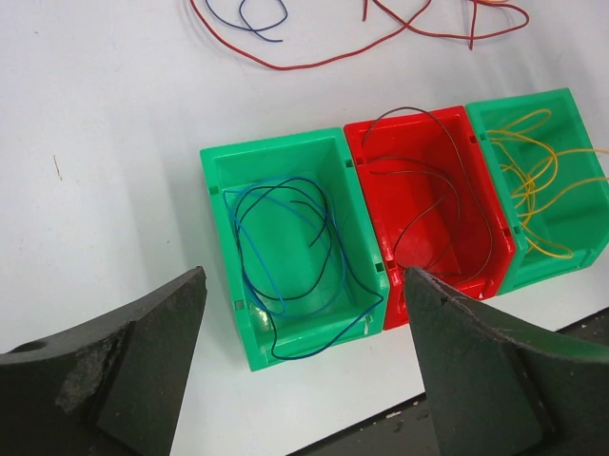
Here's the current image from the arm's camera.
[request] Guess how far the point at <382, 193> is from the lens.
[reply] About 0.390 meters
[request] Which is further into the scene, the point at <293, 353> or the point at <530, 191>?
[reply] The point at <530, 191>
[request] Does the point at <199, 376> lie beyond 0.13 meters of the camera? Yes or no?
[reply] Yes
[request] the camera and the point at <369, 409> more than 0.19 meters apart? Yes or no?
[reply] Yes
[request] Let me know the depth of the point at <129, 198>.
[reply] About 0.350 meters
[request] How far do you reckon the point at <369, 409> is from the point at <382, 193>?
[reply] About 0.214 meters
